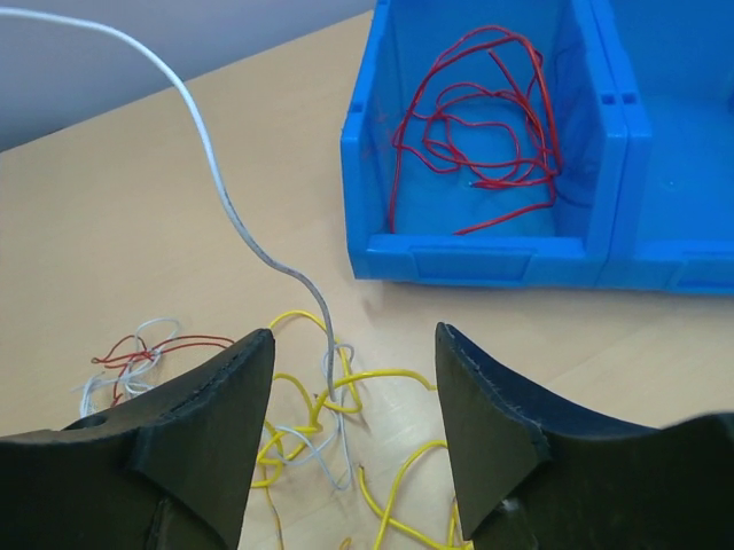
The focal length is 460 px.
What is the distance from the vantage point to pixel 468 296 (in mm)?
314

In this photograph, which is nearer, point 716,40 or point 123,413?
point 123,413

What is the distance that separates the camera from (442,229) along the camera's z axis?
0.346m

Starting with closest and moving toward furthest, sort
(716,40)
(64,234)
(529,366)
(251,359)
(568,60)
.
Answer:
(251,359) → (529,366) → (568,60) → (716,40) → (64,234)

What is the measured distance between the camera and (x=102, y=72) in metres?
0.544

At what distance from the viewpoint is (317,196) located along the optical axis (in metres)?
0.394

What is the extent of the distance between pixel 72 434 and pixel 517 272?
9.96 inches

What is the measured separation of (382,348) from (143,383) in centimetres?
16.7

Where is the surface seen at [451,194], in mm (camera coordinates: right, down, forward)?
(66, -68, 366)

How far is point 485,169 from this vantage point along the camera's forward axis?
37.5 cm

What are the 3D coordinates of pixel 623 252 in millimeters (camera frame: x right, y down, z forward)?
(141, -14, 249)

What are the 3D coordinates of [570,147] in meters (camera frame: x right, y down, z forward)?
(0.135, -0.088, 0.303)

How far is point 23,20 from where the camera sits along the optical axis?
482mm

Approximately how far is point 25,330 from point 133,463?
0.378 metres

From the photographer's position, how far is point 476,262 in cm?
27.6

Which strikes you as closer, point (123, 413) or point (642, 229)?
point (123, 413)

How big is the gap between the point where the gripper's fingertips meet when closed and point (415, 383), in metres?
0.147

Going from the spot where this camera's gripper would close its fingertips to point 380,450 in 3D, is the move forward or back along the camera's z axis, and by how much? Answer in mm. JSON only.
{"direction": "forward", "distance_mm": 115}

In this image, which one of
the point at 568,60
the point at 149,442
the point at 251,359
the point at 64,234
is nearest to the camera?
the point at 149,442

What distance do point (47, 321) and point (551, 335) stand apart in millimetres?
378

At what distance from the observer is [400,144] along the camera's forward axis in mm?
358

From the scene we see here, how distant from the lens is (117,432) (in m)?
0.062

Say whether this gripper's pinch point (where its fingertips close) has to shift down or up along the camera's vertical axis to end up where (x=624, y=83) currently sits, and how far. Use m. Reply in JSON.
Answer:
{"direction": "up", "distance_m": 0.128}

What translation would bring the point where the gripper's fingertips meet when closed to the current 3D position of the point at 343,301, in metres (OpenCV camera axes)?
(-0.013, -0.002, 0.178)

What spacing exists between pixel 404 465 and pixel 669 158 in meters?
0.311

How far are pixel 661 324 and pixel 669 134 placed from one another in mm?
182

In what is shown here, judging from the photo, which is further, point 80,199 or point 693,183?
point 80,199
